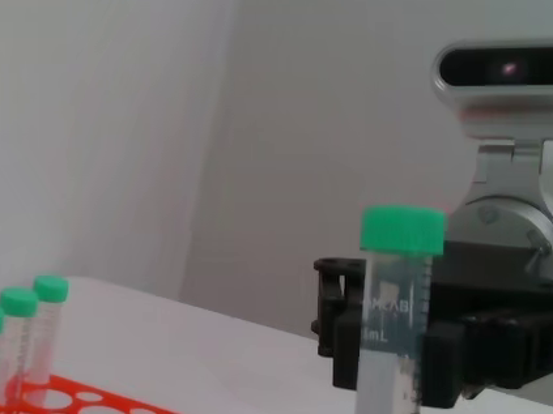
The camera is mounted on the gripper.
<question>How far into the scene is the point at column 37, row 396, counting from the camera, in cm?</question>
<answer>That's 45.2 centimeters.</answer>
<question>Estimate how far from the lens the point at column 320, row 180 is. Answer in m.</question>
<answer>Looks like 1.079 meters.</answer>
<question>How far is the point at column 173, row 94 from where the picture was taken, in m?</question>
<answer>0.931 meters.</answer>
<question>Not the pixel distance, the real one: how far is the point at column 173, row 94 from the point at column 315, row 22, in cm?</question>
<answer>Estimated: 23.5 centimeters.</answer>
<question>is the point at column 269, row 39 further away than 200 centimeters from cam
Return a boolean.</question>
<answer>false</answer>
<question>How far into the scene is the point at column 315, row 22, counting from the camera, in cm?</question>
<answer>105.0 centimeters, roughly.</answer>
